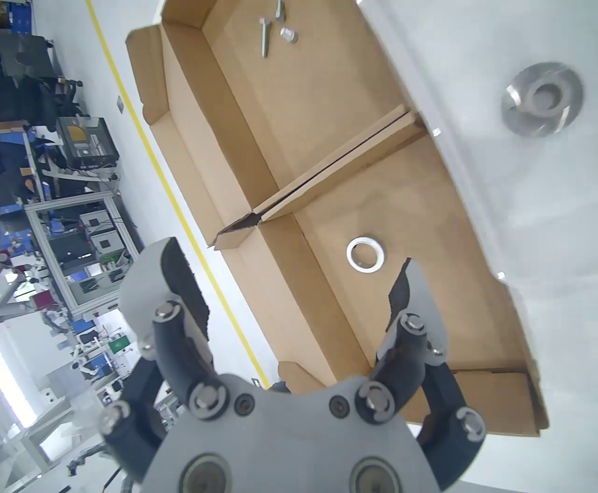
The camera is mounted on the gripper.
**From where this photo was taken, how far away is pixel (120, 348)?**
213 inches.

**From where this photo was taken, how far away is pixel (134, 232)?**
109 inches.

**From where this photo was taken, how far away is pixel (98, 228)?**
96 inches.

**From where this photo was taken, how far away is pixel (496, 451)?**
11 inches.

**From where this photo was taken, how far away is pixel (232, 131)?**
13 inches.

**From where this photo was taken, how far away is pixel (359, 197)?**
11 inches.

